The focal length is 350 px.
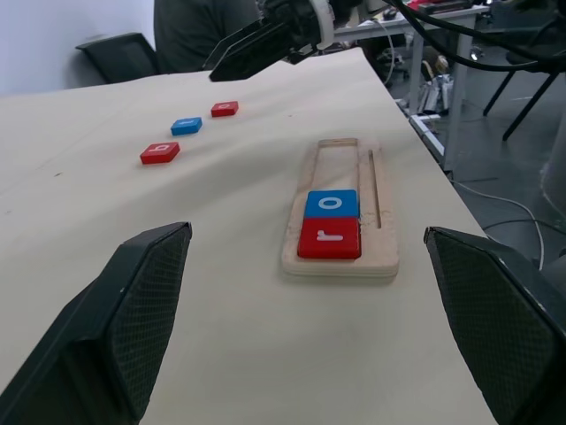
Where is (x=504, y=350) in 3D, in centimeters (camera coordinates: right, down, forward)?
(4.3, 2.7, 6.7)

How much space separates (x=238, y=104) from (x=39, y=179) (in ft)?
0.794

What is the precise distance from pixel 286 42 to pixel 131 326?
25.3cm

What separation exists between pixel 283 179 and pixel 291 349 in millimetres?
152

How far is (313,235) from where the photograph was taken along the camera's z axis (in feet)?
0.627

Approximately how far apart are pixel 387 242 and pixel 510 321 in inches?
4.70

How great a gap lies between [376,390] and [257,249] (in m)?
0.104

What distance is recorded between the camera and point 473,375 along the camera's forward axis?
0.255 feet

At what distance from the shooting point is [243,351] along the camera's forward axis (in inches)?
5.80

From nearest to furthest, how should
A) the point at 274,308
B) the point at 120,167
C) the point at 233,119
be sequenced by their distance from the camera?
the point at 274,308
the point at 120,167
the point at 233,119

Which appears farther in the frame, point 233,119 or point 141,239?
point 233,119

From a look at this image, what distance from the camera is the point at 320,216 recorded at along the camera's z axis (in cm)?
20.5

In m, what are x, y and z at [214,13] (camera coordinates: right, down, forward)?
(-0.202, -0.588, 1.009)

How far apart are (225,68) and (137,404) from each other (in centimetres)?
25.4

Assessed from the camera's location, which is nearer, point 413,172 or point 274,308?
point 274,308

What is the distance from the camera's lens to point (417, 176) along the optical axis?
0.815ft

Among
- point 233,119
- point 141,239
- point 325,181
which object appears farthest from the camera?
point 233,119

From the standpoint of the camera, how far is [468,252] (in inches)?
3.17

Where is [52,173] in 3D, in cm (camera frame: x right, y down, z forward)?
(-23.9, -4.2, 35.4)

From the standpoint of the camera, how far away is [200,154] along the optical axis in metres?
0.338

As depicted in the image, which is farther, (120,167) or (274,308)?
(120,167)

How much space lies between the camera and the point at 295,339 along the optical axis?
15.0 cm

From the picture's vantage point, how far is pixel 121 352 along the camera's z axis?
6.1 centimetres
